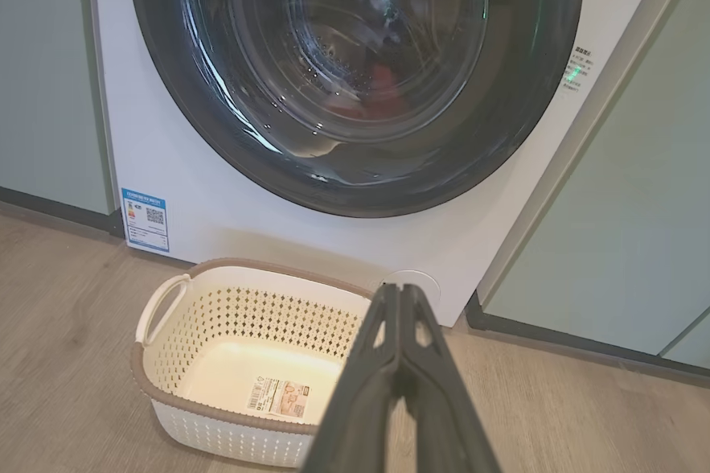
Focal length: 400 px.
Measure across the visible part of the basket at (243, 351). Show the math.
Physical size: about 24.6 cm
Opposite edges: (217, 453), (266, 265)
Size in pixels = sqrt((266 - 217)^2 + (453 - 265)^2) = 194 px
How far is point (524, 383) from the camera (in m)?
0.755
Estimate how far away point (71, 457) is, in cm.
44.0
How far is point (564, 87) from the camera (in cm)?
48.7
